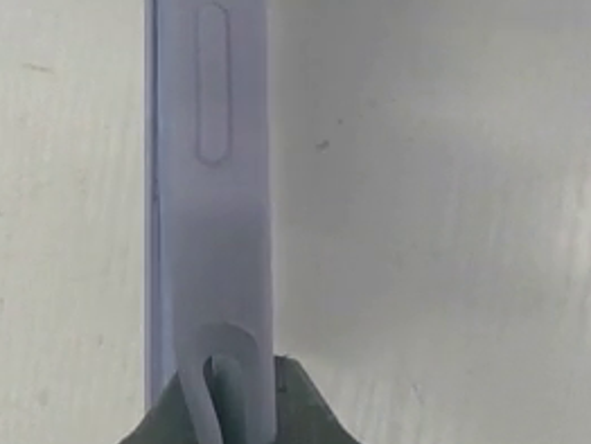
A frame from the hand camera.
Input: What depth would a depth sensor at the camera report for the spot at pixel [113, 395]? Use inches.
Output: ~9.8in
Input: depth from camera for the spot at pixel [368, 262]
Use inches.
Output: ~9.0in
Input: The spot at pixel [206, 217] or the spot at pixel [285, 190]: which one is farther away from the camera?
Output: The spot at pixel [285, 190]
